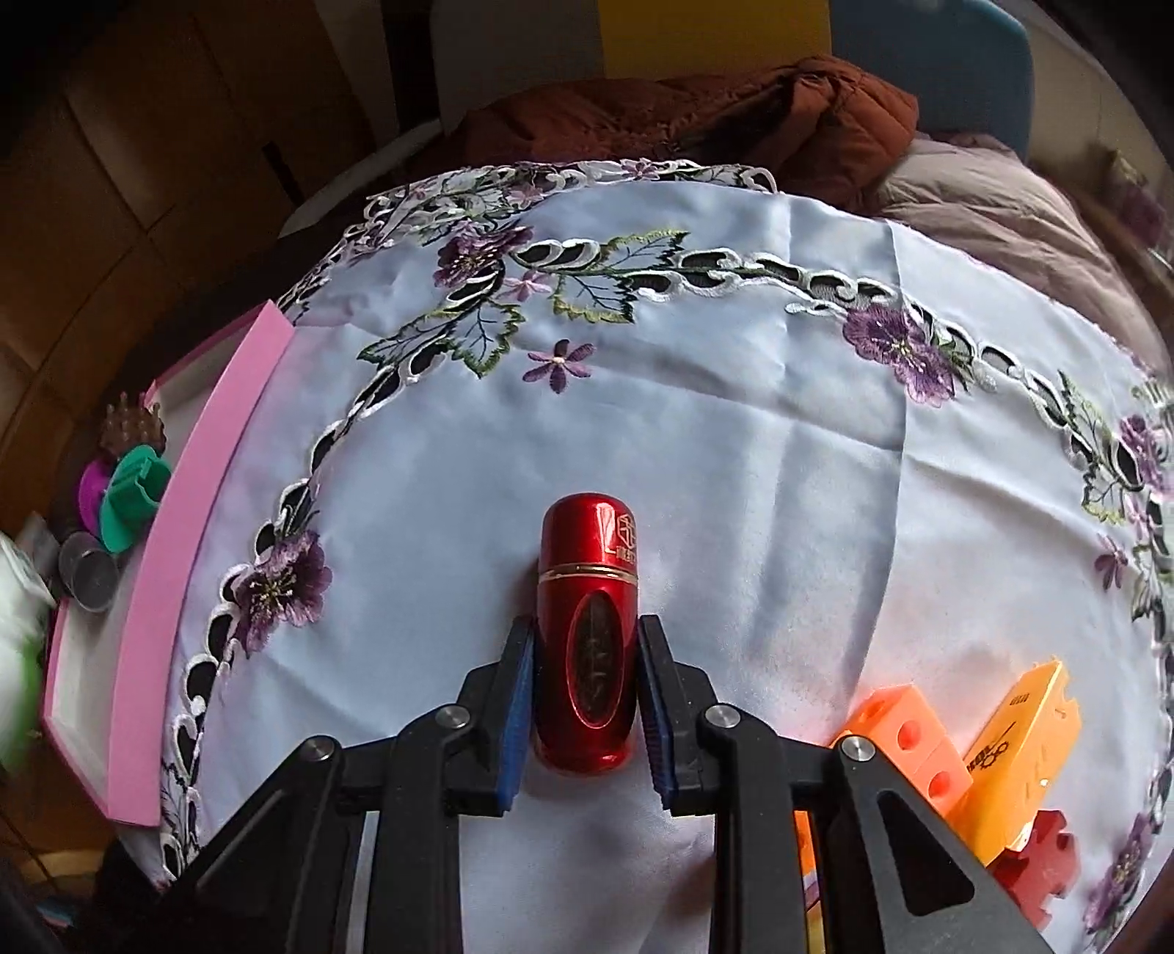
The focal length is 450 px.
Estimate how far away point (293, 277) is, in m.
0.298
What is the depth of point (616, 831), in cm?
9.6
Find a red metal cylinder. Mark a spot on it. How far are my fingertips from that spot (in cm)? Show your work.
Where the fingertips would meet: at (588, 637), depth ≈ 12.9 cm
Red metal cylinder: at (585, 680), depth ≈ 9.8 cm
Forward = object depth - fingertip depth = 9.8 - 12.9 = -3.1 cm
Right of the fingertips ≈ -0.1 cm
Down from the fingertips ≈ 0.2 cm
Total distance = sqrt(forward^2 + right^2 + down^2) = sqrt((-3.1)^2 + (-0.1)^2 + 0.2^2) = 3.1 cm
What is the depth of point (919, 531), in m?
0.119
